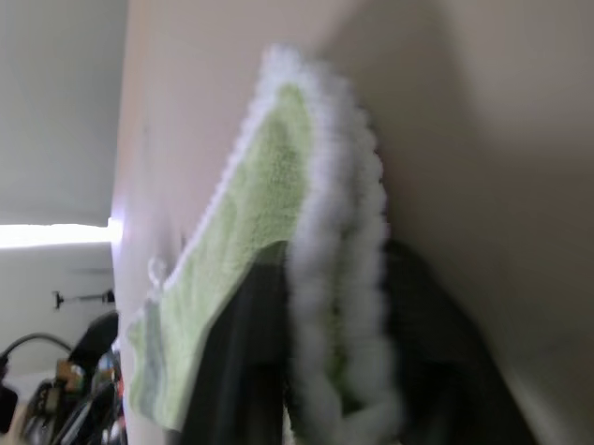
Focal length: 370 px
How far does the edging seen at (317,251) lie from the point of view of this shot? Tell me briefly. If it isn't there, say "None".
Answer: 71 mm, roughly.
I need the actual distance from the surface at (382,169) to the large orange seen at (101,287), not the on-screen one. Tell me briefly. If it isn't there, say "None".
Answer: None
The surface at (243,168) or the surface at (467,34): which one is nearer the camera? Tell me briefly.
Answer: The surface at (467,34) is closest.
